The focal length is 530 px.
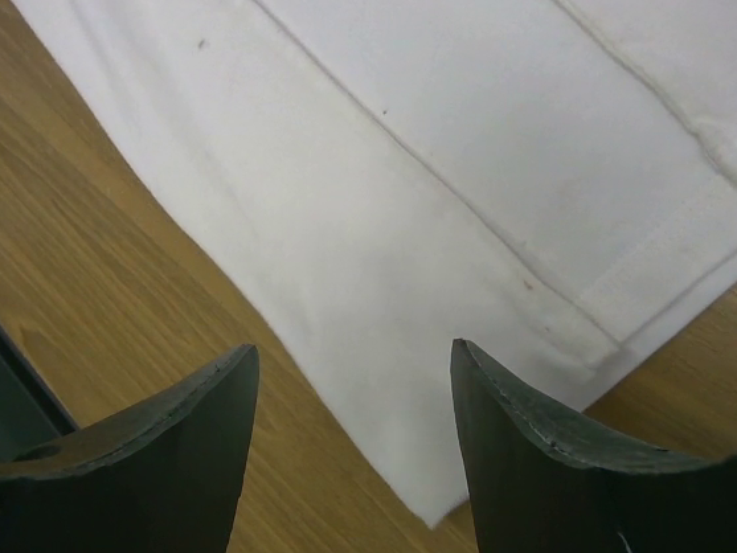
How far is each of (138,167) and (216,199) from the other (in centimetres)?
5.8

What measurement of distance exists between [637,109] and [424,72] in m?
0.075

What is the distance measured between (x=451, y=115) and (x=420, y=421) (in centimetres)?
12.1

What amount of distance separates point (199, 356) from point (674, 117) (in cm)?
23.1

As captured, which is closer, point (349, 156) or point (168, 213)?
point (349, 156)

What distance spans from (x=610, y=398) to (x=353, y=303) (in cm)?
10.5

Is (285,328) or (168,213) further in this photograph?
(168,213)

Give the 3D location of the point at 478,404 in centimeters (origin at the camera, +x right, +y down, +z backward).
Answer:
(2.4, 2.8, -11.3)

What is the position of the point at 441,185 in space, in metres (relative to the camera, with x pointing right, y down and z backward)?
(0.028, -0.034, -0.199)

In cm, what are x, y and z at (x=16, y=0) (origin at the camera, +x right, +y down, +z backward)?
(-21.1, -16.6, -31.5)

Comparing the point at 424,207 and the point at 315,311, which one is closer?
the point at 424,207

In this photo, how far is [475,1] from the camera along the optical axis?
18.4cm

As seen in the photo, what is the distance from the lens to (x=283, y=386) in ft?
0.806

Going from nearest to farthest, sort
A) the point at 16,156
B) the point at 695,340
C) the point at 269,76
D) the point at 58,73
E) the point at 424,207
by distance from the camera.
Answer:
1. the point at 695,340
2. the point at 424,207
3. the point at 269,76
4. the point at 58,73
5. the point at 16,156

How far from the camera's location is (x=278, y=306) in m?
0.242

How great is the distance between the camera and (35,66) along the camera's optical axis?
0.313 m

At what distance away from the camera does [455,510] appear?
0.687 feet

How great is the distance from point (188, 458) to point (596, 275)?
14.1 centimetres

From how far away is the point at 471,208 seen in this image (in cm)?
19.5

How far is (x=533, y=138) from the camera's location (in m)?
0.180

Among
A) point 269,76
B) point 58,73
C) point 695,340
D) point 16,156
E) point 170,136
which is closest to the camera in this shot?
point 695,340

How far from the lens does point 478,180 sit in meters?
0.192

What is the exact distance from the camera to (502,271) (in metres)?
0.191
